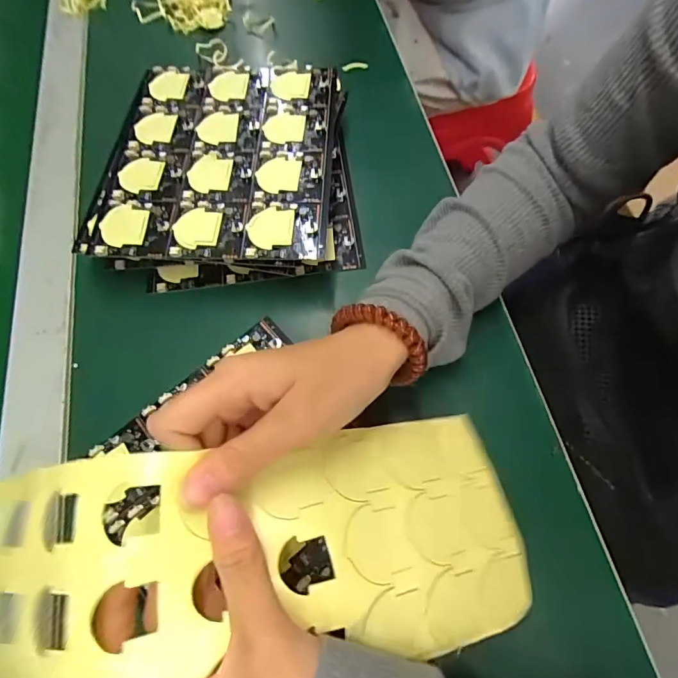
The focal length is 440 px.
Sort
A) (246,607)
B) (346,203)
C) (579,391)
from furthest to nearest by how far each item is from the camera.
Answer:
1. (346,203)
2. (579,391)
3. (246,607)

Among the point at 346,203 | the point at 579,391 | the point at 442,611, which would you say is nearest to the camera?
the point at 442,611

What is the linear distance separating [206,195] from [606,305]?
11.72 inches

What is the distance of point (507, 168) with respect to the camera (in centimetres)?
29.7

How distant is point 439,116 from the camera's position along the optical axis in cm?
77.5

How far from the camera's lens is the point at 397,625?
0.622 feet

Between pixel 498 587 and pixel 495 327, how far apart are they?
18.1cm

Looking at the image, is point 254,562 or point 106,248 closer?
point 254,562

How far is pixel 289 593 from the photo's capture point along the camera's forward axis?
179 millimetres

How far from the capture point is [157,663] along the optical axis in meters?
0.158

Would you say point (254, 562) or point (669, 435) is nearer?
point (254, 562)

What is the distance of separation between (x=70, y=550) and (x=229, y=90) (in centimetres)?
33.5

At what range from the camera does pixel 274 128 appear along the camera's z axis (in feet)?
1.089

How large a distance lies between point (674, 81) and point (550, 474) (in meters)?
0.253

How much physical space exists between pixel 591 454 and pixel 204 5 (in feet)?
1.811

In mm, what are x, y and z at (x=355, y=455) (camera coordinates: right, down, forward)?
(9, 59, 223)

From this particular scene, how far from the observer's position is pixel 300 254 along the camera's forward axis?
28.5 centimetres

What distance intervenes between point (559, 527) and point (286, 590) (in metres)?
0.227

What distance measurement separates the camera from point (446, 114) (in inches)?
30.34

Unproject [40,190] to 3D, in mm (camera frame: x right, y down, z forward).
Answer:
(-246, -123, 363)

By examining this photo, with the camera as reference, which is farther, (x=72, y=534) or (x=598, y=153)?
(x=598, y=153)

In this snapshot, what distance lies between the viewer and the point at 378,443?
0.234m

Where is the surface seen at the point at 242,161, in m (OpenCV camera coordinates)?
(-0.070, -0.128, 0.318)
